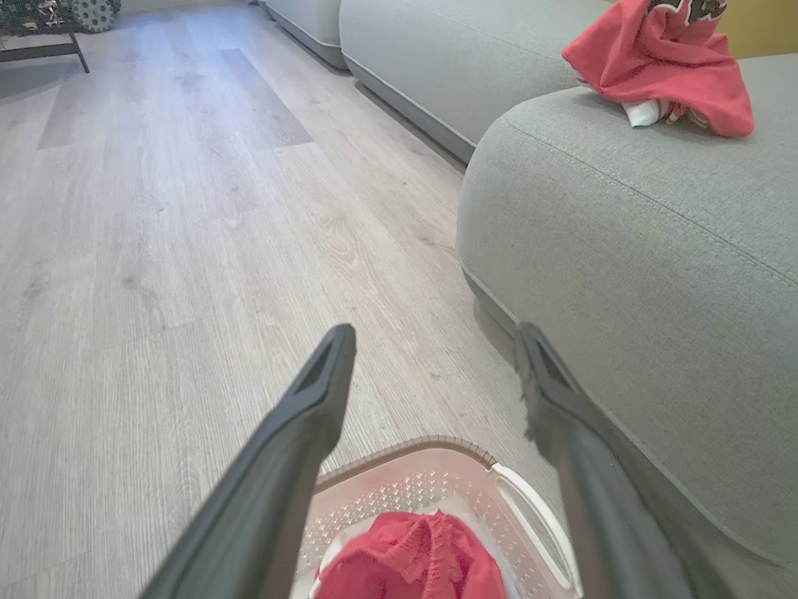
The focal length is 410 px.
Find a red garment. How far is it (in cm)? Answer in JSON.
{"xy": [649, 55], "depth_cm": 41.1}
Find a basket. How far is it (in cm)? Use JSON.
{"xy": [435, 468], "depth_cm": 40.6}
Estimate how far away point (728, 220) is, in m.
0.335
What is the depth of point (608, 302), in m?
0.401
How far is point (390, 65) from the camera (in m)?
1.213
